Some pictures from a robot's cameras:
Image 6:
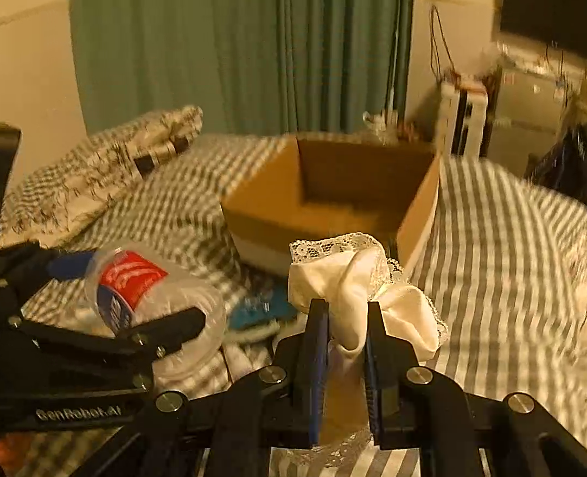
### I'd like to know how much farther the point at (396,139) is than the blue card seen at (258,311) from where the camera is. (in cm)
It's 133.9 centimeters farther away.

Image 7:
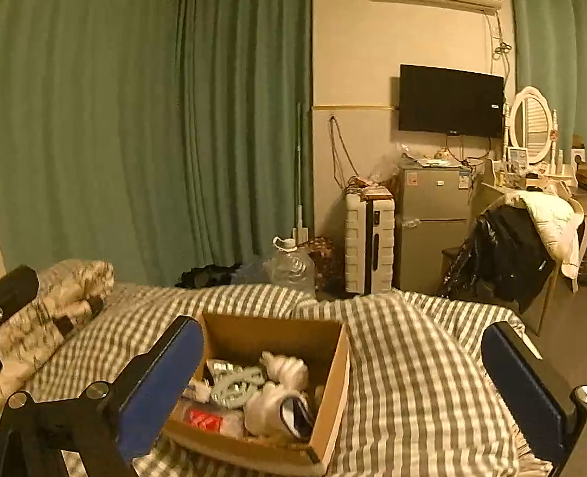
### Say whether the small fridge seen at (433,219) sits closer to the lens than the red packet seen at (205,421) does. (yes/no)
No.

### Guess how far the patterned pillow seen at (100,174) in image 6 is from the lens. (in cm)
Depth: 63.4 centimeters.

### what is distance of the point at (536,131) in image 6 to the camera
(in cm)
Approximately 142.9 centimeters.

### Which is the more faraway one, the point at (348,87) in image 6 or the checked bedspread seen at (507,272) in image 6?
The point at (348,87) in image 6 is further away.

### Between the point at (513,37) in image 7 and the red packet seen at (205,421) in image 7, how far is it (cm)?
~270.0 centimeters

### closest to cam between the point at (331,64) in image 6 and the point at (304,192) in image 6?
The point at (304,192) in image 6 is nearer the lens.

